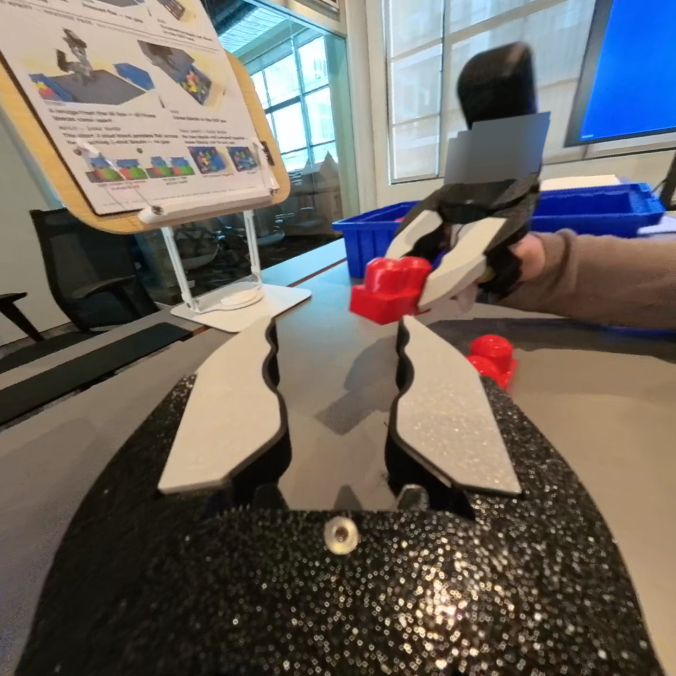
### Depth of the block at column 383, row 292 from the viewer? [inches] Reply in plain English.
The camera's distance to the block at column 383, row 292 comes out to 7.4 inches.

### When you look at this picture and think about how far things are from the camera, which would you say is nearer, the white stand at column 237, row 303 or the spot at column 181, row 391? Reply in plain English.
Depth-wise, of the white stand at column 237, row 303 and the spot at column 181, row 391, the nearer is the spot at column 181, row 391.

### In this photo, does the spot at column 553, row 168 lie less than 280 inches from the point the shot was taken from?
yes

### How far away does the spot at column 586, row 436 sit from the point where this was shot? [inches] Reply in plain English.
In this image, the depth of the spot at column 586, row 436 is roughly 7.5 inches.

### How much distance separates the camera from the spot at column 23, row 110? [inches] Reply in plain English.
The z-distance from the camera to the spot at column 23, row 110 is 11.2 inches.

